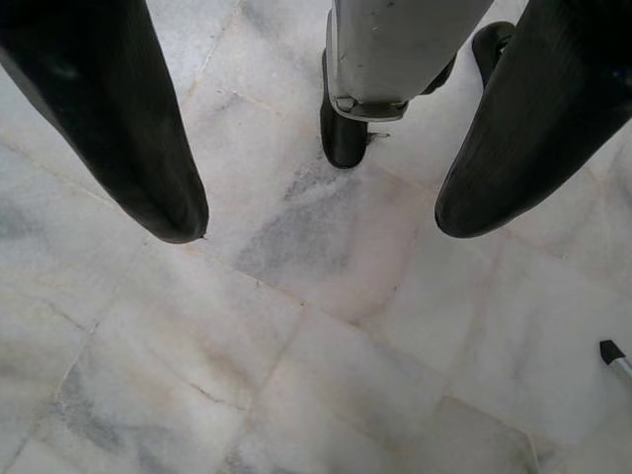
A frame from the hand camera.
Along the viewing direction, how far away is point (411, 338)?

24.4 in

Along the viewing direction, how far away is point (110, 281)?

23.8 in

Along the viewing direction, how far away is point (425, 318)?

24.4 in

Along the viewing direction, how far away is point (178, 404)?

23.8 in

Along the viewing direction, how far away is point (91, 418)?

23.5 in

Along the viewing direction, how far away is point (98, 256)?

23.7 in

